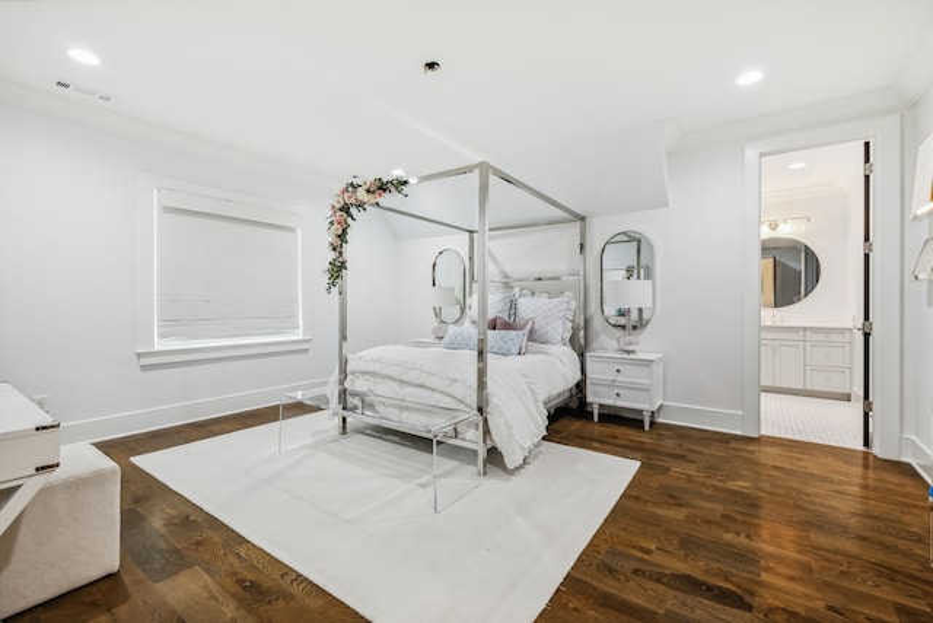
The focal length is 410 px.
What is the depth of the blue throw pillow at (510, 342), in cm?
391.6
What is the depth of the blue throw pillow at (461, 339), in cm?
410.4
